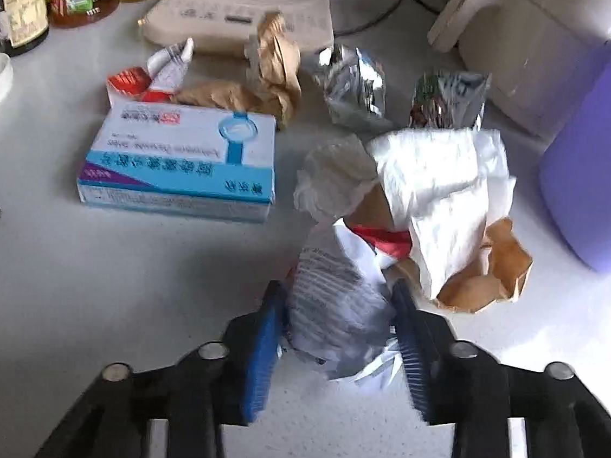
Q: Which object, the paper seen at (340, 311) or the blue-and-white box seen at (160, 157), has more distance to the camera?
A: blue-and-white box
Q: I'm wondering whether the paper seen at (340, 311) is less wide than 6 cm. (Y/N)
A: Y.
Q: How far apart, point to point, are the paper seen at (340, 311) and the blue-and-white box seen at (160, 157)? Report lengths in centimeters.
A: 11.7
